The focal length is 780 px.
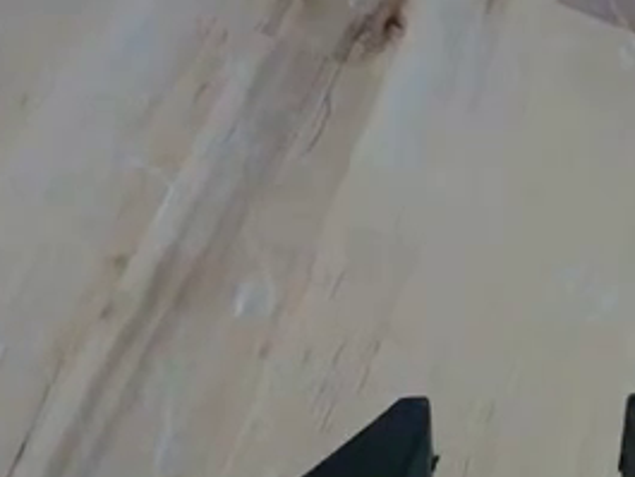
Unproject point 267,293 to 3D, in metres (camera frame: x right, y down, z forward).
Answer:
(-0.013, 0.015, 0.214)

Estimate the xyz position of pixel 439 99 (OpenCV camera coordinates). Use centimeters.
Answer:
(4.0, -4.4, 24.9)

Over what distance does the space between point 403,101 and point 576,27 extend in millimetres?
73

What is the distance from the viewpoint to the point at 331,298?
21.5 cm

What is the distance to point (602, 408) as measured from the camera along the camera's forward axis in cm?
20.4

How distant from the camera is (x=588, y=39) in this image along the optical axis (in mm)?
266

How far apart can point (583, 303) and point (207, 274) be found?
0.351 ft

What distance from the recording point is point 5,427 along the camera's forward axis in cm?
19.4

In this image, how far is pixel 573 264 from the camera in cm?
22.4

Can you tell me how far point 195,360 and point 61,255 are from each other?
4.6 cm

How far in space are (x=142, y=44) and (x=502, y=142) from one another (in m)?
0.114

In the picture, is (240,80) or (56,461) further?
(240,80)

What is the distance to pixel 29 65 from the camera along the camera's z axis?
24.3 centimetres

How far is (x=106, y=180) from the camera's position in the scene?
0.227 metres

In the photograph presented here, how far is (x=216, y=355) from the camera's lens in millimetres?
205

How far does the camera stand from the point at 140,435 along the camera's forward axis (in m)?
0.195

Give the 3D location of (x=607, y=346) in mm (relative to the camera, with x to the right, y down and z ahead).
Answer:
(83, 31, 213)

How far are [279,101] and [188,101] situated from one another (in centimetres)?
2.7

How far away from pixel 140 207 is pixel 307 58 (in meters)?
0.072
